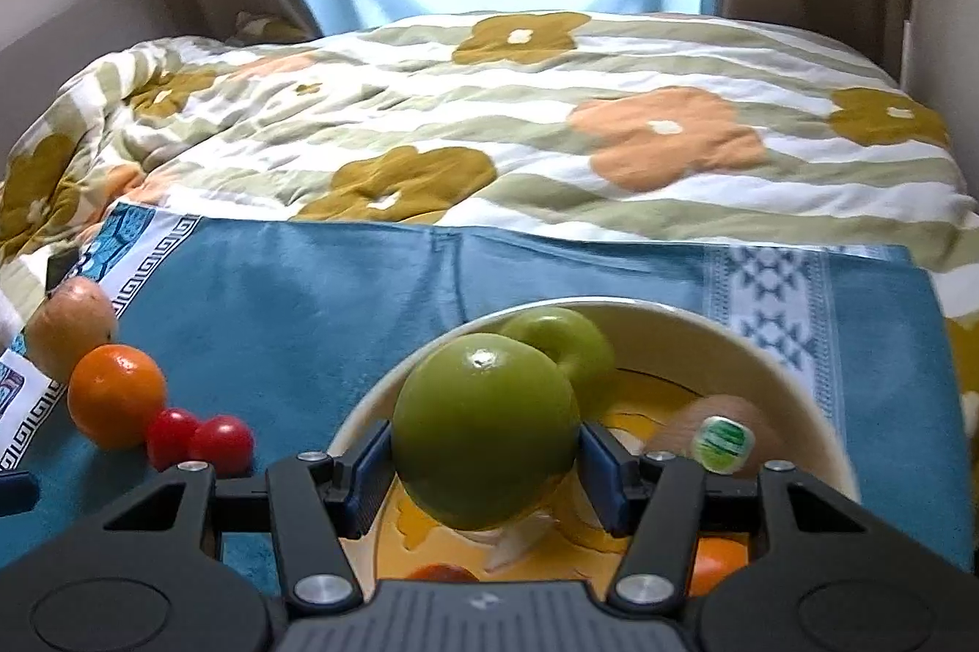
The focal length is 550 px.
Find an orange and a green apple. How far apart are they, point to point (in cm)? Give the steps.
Orange: pixel (717, 562), depth ≈ 12.6 cm
Green apple: pixel (486, 431), depth ≈ 11.9 cm
Difference across the image ≈ 7.5 cm
Depth difference = 12.6 − 11.9 = 0.7 cm
Total distance = √(difference across the image² + depth difference²) = √(7.5² + 0.7²) = 7.5 cm
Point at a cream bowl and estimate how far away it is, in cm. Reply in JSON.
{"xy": [763, 389], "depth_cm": 20.0}
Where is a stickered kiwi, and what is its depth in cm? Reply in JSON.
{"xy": [724, 431], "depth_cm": 17.5}
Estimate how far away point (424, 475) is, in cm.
12.3
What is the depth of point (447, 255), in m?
0.33
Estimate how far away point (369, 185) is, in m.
0.78
